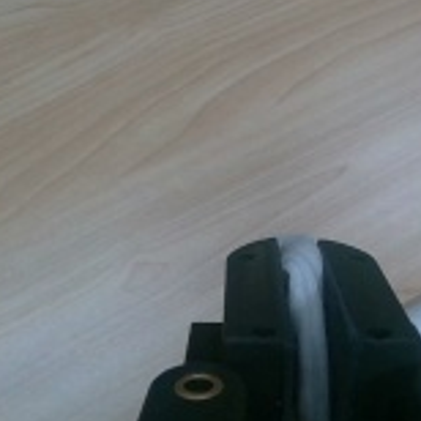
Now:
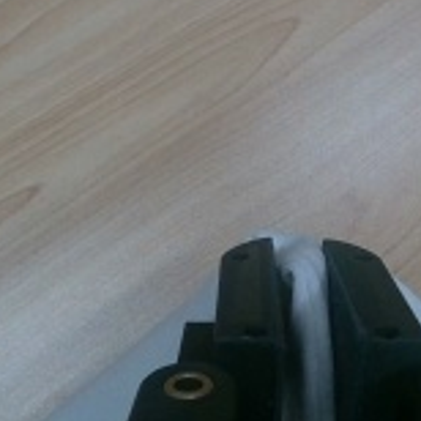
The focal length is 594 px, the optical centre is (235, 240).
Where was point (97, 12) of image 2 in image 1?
[376, 57]
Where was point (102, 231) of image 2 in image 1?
[391, 199]
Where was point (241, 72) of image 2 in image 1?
out of view
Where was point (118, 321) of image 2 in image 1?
[406, 255]
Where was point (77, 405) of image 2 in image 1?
hidden
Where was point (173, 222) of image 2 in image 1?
out of view
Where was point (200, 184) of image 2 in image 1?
out of view
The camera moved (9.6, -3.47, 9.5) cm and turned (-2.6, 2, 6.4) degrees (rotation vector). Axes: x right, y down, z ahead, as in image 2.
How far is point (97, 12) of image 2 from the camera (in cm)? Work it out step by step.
Match in image 1: (376, 57)
Lens distortion: small
Without the rotation = (376, 57) rotated by (2.6, -2, -6.4) degrees = (333, 15)
Disparity in x = 333 - 97 = 236 px
Pixels from centre = 333 - 235 = 98 px
Depth = (focal length · move right - pixels from centre · move ahead) / disparity = (594 · 9.6 - 98 · 9.5) / 236 = (5702.4 - 931) / 236 = 4771.4 / 236 = 20.2 cm
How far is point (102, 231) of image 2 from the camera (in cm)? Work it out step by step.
Match in image 1: (391, 199)
Lens distortion: small
Without the rotation = (391, 199) rotated by (2.6, -2, -6.4) degrees = (363, 156)
Disparity in x = 363 - 102 = 261 px
Pixels from centre = 363 - 235 = 128 px
Depth = (focal length · move right - pixels from centre · move ahead) / disparity = (594 · 9.6 - 128 · 9.5) / 261 = (5702.4 - 1216) / 261 = 4486.4 / 261 = 17.2 cm
